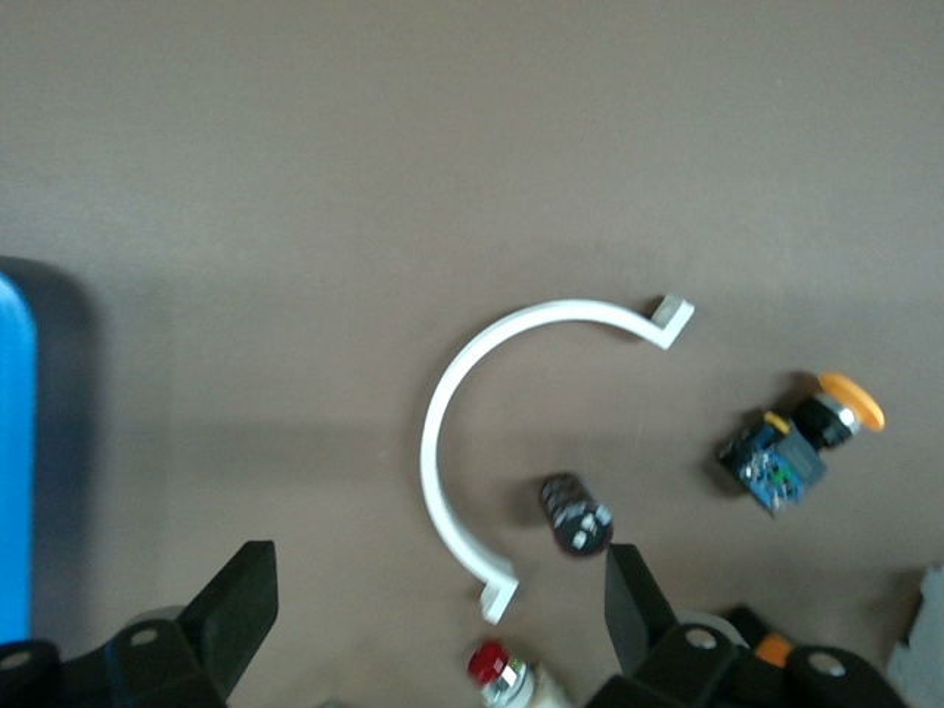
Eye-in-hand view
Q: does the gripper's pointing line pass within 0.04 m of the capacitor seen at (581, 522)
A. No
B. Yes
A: A
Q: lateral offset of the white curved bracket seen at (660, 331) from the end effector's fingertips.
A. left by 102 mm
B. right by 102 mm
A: B
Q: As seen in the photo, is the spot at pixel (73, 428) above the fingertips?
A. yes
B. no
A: A
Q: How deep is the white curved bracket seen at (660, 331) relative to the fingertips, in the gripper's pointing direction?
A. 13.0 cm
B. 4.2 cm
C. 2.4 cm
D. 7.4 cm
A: A
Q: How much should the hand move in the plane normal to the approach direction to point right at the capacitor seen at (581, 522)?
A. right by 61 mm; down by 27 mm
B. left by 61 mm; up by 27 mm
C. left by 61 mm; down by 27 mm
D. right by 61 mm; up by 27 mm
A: A
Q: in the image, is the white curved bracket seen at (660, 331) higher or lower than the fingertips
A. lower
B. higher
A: B
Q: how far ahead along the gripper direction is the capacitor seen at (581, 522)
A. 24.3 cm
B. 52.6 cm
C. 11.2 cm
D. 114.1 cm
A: C
